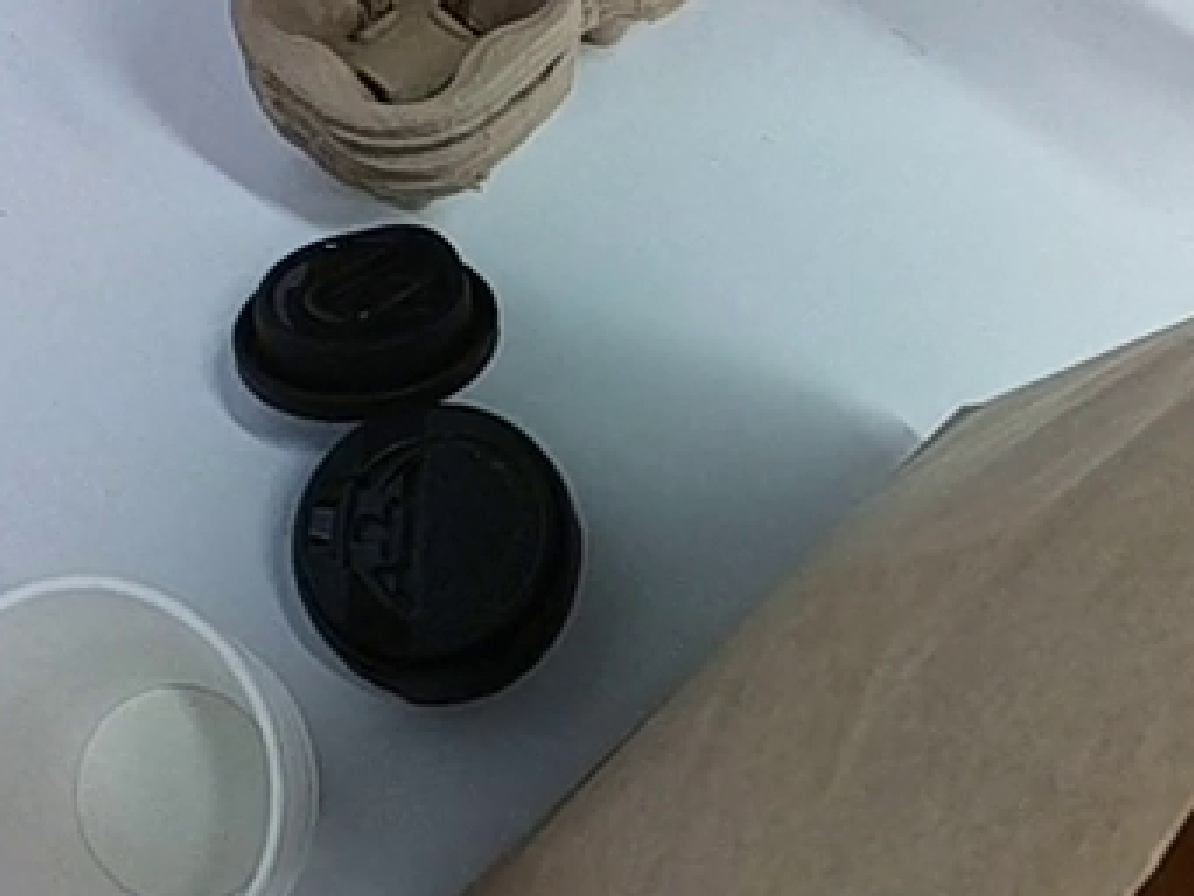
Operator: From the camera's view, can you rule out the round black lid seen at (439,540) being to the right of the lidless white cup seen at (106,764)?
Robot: no
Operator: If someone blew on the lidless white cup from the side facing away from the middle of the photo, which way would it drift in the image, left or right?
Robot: right
